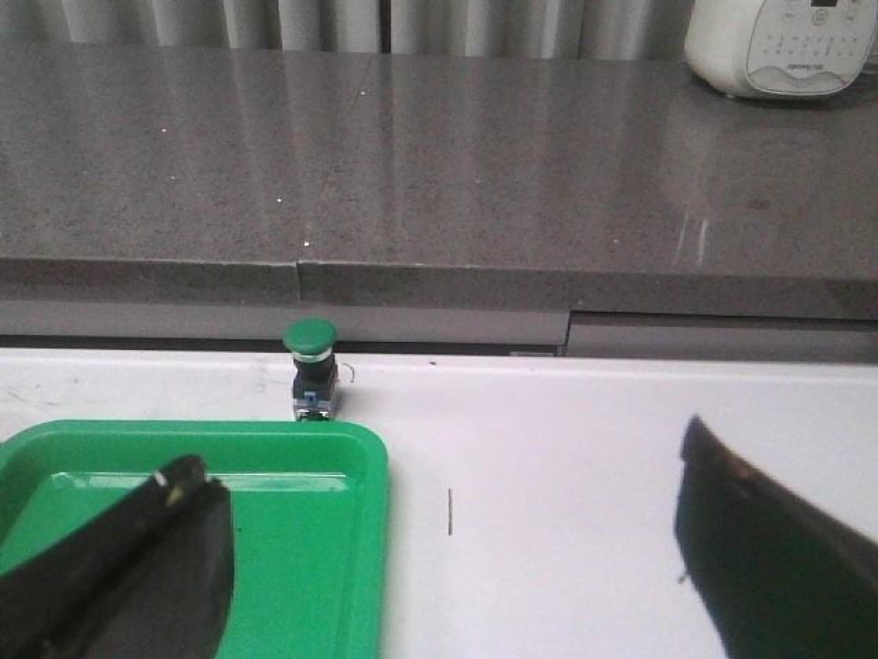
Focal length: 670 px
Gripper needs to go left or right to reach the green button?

left

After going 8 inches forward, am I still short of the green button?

Yes.

